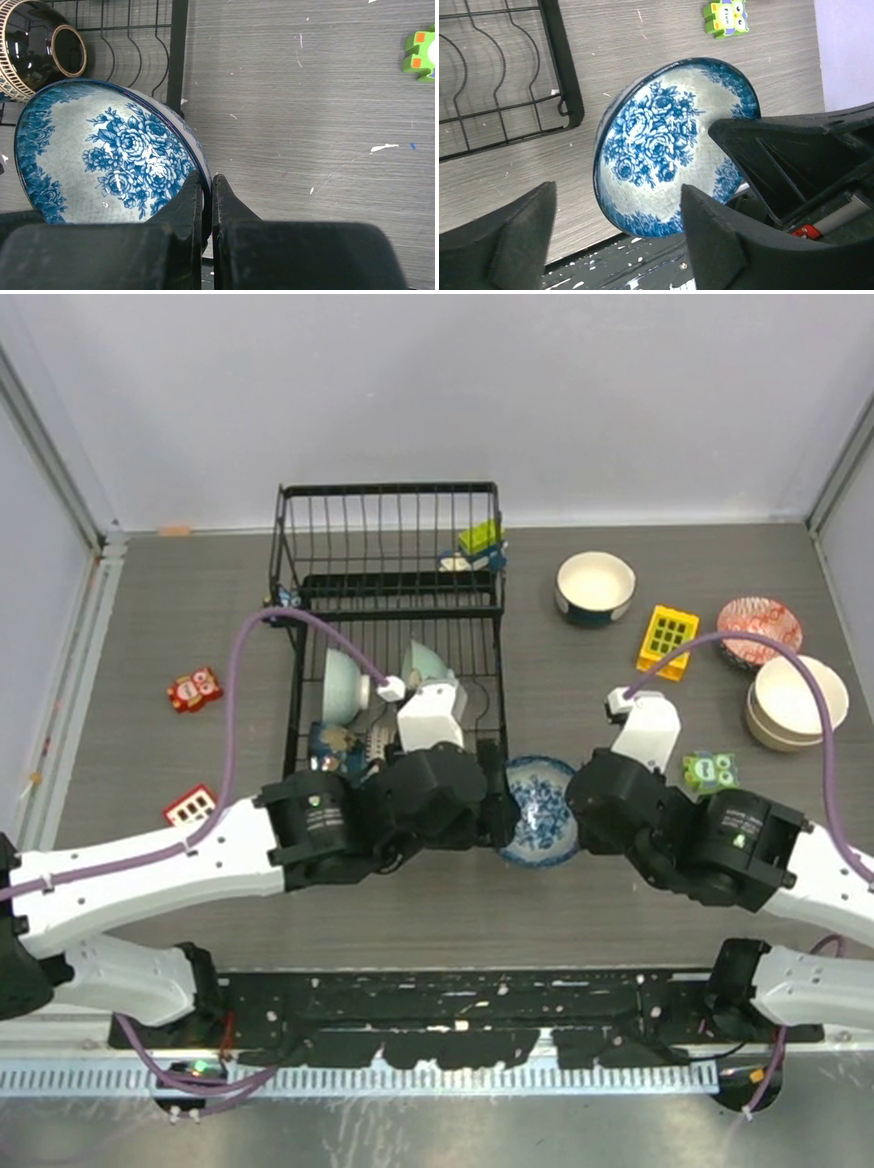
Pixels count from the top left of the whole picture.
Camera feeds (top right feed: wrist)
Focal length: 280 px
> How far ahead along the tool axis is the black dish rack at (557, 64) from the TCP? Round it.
around 0.18 m
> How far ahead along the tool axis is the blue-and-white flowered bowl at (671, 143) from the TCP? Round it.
around 0.07 m
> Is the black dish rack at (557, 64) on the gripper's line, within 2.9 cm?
no
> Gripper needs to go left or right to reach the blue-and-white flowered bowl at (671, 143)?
right
